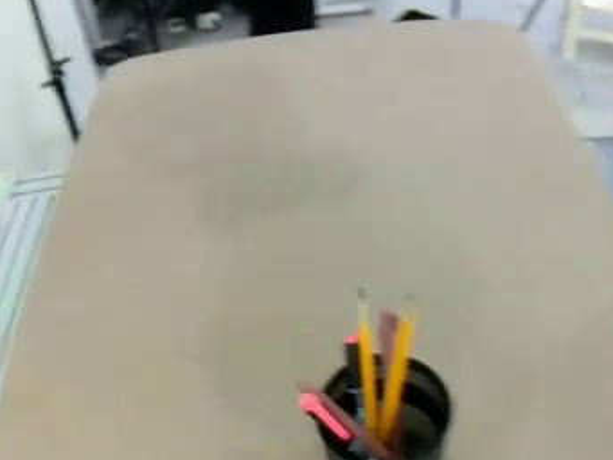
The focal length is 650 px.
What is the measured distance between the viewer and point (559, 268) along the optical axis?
56.4 centimetres

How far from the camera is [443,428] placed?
1.240 ft

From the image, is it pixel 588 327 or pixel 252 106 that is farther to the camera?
pixel 252 106

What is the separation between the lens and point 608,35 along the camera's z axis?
2.48 meters

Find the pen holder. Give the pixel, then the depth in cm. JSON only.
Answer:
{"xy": [387, 451], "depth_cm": 39.5}

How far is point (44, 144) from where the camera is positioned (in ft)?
6.80

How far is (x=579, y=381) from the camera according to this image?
478 mm

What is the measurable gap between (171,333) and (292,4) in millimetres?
1661

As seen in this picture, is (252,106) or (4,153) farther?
(4,153)

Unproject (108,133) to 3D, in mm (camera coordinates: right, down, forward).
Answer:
(-253, -127, 809)

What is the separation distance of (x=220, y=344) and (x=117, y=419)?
109 millimetres

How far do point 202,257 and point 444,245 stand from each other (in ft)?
0.76

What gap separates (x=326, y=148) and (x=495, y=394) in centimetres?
35.1

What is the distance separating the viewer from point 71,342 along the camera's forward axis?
571mm

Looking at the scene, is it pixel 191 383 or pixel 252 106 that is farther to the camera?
pixel 252 106

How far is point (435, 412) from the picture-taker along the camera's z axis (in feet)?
1.32

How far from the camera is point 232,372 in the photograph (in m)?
0.53

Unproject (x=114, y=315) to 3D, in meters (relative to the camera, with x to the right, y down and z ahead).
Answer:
(-0.180, 0.076, 0.588)
